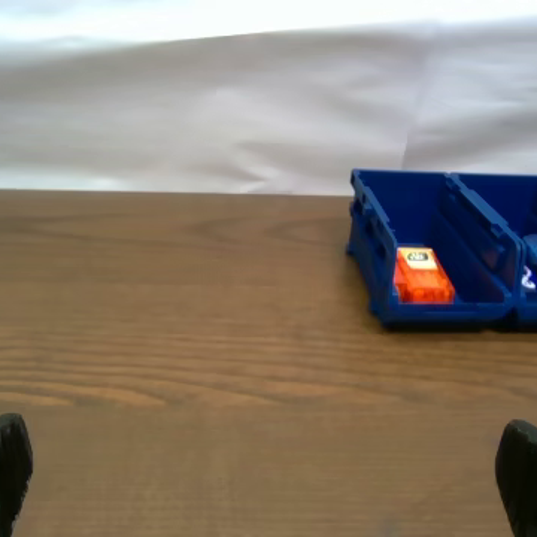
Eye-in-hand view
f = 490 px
<question>Suppose the orange candy at (421, 281) and a cup placed at the exact middle of the image trade positions. Which way does the cup travel, right or left? Format: JSON</question>
<answer>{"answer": "right"}</answer>
<question>If the robot turns its camera a little to the right, does the orange candy at (421, 281) move toward the middle of the view? Format: JSON</question>
<answer>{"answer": "yes"}</answer>
